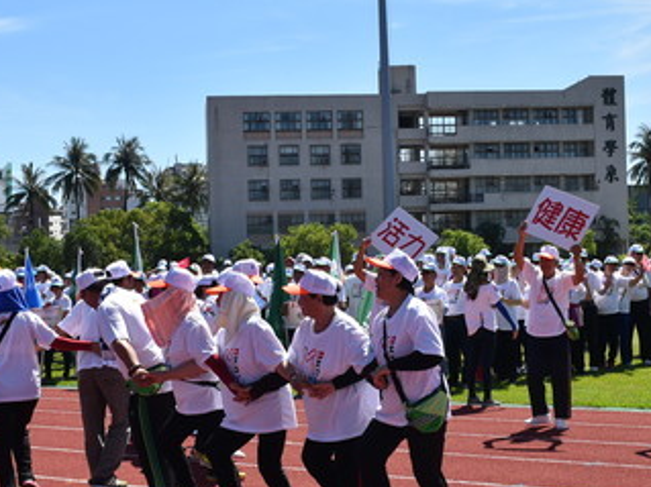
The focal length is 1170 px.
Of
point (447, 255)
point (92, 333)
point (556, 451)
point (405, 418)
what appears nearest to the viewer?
point (405, 418)

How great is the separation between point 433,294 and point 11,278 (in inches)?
346

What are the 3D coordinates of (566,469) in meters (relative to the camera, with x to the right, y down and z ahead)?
(2.29, 2.15, 11.02)

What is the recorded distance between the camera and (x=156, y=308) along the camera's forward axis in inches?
352

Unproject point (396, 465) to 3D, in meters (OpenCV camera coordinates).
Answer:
(0.71, 2.21, 11.58)

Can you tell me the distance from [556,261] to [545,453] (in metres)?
2.62

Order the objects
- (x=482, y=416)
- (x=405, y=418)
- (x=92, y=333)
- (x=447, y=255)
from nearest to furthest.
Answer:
(x=405, y=418)
(x=92, y=333)
(x=482, y=416)
(x=447, y=255)

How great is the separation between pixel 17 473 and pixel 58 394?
930cm

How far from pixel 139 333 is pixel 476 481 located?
3433 millimetres

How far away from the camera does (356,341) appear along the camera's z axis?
25.4ft

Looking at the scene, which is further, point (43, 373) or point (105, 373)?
point (43, 373)

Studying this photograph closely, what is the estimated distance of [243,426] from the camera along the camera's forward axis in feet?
26.9

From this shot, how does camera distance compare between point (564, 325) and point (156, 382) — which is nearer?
point (156, 382)

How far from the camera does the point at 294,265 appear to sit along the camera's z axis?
21.7 m

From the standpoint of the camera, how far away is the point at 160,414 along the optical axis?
9.36m

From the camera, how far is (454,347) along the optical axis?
729 inches

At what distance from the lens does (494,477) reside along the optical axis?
10.7m

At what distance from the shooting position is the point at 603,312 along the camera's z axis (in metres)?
20.8

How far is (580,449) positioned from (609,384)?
6222 millimetres

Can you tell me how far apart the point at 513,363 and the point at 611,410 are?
417cm

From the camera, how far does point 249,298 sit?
830cm

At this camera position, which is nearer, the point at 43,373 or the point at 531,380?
the point at 531,380

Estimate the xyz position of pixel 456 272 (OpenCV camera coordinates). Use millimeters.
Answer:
(2018, 443, 18014)
